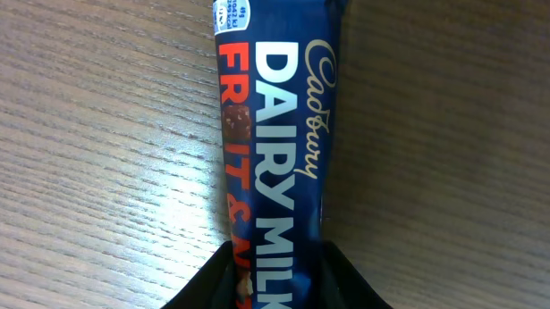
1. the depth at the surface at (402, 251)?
The depth is 0.099 metres.
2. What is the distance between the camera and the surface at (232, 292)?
0.084 metres, roughly.
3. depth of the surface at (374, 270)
Around 0.101 metres.
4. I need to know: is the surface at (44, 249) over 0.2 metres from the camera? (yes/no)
No
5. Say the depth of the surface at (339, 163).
Close to 0.092 metres.
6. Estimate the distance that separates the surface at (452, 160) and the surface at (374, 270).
roughly 0.046 metres
